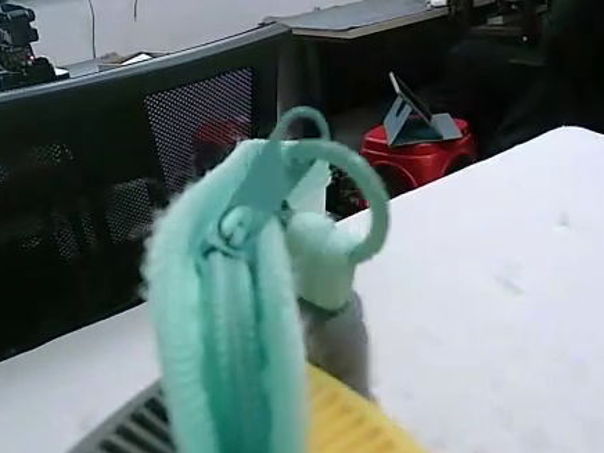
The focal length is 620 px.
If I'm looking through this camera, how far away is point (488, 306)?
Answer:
Around 17.4 in.
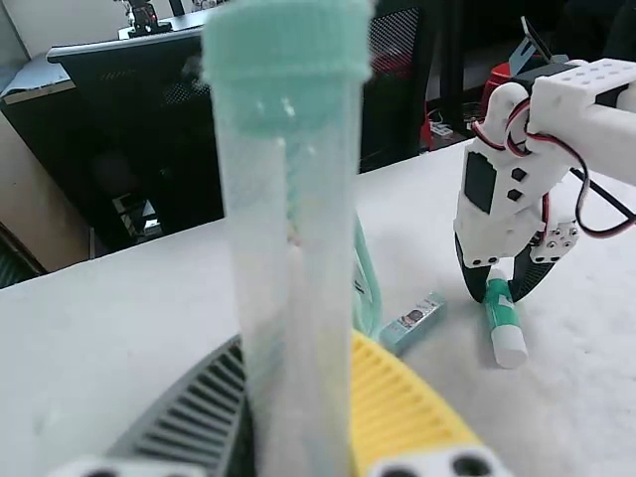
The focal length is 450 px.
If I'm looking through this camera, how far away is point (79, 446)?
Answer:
Around 12.7 in.
